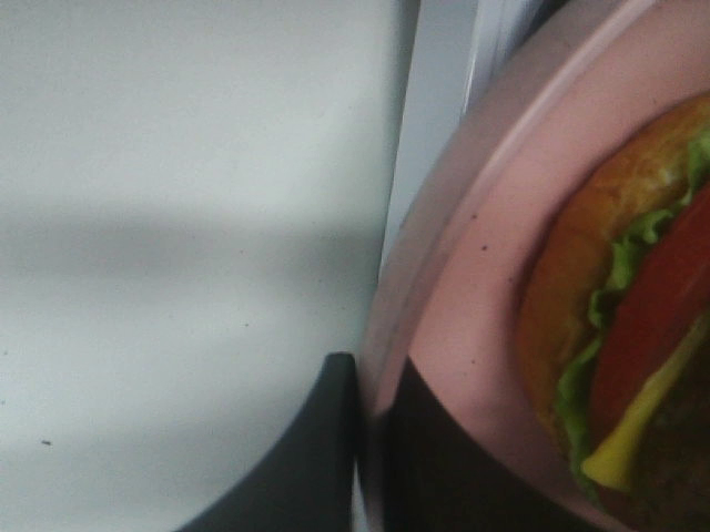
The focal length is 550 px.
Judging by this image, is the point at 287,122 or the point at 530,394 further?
the point at 287,122

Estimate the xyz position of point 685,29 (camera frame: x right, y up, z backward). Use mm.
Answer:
(67, 44, -115)

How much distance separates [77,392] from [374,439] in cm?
9.7

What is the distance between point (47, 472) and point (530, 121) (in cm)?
15.3

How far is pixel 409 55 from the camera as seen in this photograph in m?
0.177

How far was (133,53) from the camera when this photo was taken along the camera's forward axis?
13.8 cm

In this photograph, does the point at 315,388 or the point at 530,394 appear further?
the point at 530,394

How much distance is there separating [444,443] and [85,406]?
114 mm

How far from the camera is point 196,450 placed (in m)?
0.172

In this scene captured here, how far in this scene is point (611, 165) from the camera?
12.3 centimetres

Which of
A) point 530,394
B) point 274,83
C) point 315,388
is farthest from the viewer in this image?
point 274,83

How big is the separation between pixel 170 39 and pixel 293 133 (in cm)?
4.1

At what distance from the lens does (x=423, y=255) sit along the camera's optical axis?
0.281ft

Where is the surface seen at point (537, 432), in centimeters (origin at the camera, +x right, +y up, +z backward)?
(5.0, -5.1, -15.3)

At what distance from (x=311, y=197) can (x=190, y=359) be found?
0.060 meters

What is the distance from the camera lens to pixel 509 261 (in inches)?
5.13

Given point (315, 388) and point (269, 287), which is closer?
point (315, 388)

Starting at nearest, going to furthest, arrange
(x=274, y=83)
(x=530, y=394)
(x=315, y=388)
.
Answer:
(x=315, y=388) → (x=530, y=394) → (x=274, y=83)

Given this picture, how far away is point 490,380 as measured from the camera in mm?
142

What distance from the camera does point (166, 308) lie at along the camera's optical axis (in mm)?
157

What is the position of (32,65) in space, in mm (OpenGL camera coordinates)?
(-74, 42, -129)

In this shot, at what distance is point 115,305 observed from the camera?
0.494 feet

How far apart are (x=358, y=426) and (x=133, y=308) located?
83mm
